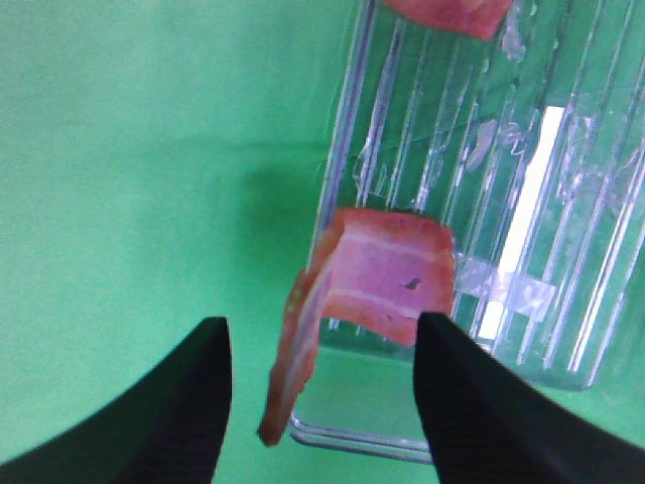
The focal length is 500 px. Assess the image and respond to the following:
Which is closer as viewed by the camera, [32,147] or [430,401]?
[430,401]

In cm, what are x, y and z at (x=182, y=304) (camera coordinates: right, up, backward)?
(-5.3, -3.2, -19.3)

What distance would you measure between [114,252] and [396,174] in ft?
0.358

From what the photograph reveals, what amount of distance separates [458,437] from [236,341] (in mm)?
120

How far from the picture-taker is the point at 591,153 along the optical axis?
0.184 m

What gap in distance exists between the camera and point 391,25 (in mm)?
171

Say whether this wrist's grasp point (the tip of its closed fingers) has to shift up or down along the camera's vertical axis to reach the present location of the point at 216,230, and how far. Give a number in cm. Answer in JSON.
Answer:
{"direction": "up", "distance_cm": 2.8}

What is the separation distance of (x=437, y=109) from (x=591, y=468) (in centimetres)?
13.8

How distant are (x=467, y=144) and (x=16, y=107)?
0.523 ft

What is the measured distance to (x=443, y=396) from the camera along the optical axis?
0.323ft

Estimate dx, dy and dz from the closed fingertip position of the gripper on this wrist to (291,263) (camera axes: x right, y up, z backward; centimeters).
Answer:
(-1.1, 1.5, -7.0)

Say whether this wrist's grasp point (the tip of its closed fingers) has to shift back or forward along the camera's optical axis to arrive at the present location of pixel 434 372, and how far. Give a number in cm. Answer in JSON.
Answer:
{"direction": "back", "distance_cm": 1.7}

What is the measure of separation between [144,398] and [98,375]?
0.442ft

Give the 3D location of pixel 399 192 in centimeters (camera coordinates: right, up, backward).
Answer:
(2.9, 1.0, -18.5)

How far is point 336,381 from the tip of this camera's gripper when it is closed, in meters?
0.088

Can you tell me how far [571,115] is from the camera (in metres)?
0.181

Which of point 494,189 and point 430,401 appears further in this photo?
point 494,189

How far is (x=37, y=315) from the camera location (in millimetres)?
192

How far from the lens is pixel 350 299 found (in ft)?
0.617

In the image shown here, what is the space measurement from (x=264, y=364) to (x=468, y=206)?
10.1 centimetres

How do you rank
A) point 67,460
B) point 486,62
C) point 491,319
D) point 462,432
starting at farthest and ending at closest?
point 491,319 → point 486,62 → point 462,432 → point 67,460

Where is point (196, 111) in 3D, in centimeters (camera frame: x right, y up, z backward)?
(-4.4, 3.8, -17.6)

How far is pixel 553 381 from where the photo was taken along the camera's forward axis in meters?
0.206

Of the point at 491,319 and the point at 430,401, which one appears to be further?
the point at 491,319

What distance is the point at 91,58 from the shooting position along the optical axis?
171 mm

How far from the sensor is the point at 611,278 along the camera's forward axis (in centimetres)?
19.5

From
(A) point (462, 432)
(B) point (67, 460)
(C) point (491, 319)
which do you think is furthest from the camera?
(C) point (491, 319)
